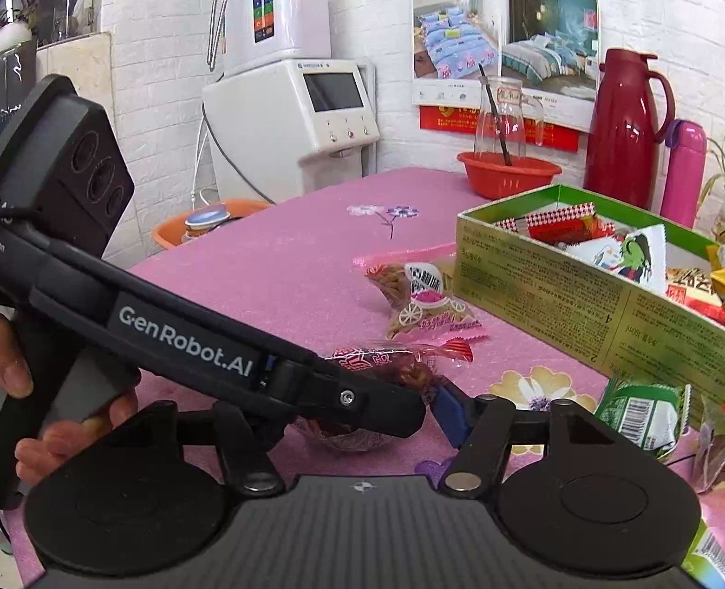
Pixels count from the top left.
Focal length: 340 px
> The green packet at 641,417 — depth? Use mm. Reply in plain English.
Estimated at 120 mm.
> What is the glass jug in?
The glass jug is standing in an orange-red plastic basin.
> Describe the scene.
A black gripper is closing around a wrapped snack on a table with a pink, flower-patterned cloth. An open box of packaged snacks sits to the right, with a few packets lying loose on the cloth. Behind them are a white machine with a dark screen, some containers and a white brick wall with posters.
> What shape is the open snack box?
The open snack box is rectangular.
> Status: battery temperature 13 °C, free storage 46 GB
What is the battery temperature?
13 °C
